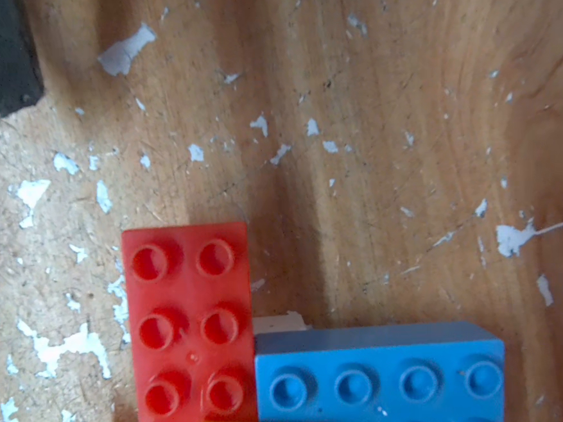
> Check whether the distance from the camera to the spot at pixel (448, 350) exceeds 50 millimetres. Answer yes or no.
yes
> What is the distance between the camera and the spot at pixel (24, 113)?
roughly 137 millimetres
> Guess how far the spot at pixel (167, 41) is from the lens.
roughly 139 millimetres
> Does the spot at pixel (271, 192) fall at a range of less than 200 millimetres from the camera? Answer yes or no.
yes
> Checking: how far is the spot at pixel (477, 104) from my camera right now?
roughly 142 millimetres
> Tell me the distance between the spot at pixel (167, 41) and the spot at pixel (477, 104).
roughly 97 millimetres
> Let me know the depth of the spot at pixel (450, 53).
roughly 142 millimetres
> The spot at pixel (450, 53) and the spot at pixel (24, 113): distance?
roughly 134 millimetres
